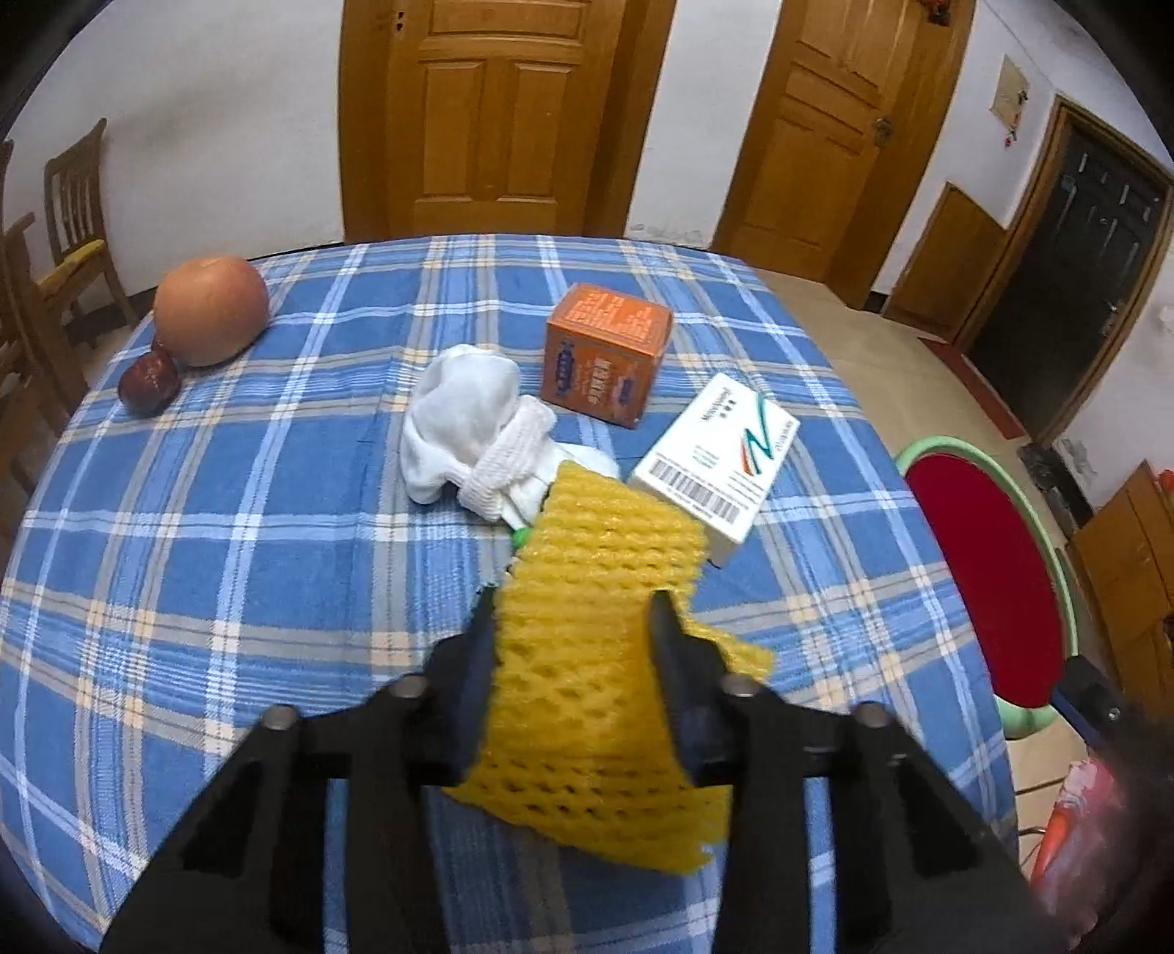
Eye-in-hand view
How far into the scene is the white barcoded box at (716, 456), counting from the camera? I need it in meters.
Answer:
About 0.177 meters
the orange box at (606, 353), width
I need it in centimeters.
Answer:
About 4.9 centimeters
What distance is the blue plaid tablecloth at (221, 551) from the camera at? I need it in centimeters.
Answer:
About 13.6 centimeters
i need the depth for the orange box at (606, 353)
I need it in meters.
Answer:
About 0.179 meters
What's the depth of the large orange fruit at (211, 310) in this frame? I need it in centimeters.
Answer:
About 16.8 centimeters
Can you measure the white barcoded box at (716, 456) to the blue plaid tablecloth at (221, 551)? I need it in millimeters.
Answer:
About 205 millimeters
